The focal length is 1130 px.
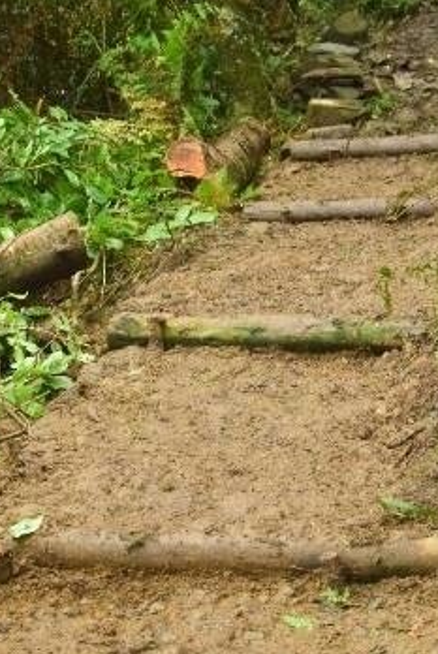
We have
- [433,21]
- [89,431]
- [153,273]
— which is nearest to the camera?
[89,431]

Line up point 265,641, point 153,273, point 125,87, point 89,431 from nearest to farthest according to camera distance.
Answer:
point 265,641
point 89,431
point 153,273
point 125,87

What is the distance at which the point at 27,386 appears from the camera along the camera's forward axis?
14.0ft

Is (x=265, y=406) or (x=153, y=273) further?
(x=153, y=273)

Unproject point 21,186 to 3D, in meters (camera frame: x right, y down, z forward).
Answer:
(-0.98, -0.69, 5.67)

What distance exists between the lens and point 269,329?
450 cm

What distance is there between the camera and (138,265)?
210 inches

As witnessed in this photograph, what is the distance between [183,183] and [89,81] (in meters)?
0.93

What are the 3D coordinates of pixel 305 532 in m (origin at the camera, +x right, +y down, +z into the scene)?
(0.25, 0.60, 3.26)

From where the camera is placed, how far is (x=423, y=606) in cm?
292

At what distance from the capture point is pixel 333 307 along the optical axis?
4.65m

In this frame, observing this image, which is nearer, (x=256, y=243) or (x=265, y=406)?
(x=265, y=406)

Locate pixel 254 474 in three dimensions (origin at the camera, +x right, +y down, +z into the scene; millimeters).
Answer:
(116, 478, 3618)

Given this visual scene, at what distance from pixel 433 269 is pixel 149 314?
3.96ft

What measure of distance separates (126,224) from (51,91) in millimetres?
1439

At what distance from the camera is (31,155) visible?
18.1 ft

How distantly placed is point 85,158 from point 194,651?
3.50m

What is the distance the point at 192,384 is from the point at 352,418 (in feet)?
2.28

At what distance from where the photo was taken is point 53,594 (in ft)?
10.7

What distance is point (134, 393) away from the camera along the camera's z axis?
425cm

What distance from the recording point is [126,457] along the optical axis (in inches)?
150

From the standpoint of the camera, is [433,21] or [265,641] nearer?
[265,641]

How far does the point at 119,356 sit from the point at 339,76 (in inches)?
141
